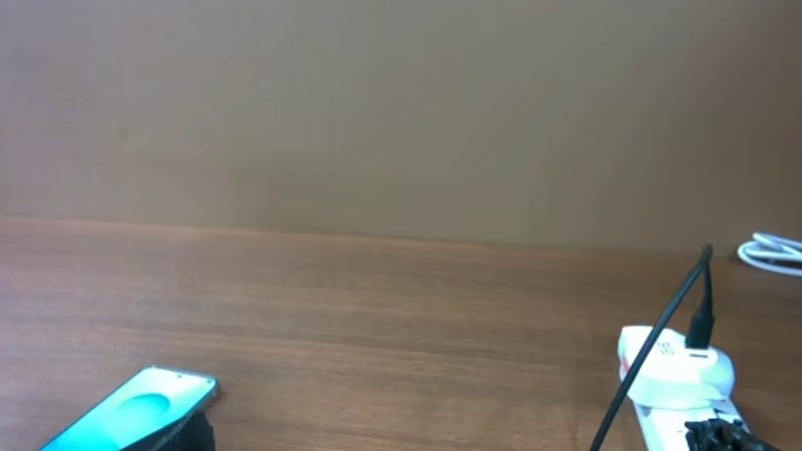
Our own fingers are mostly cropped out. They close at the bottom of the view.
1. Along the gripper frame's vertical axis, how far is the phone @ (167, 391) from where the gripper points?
16.8 cm down
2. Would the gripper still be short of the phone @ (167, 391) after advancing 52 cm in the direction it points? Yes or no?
no
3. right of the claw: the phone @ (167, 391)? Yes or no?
no
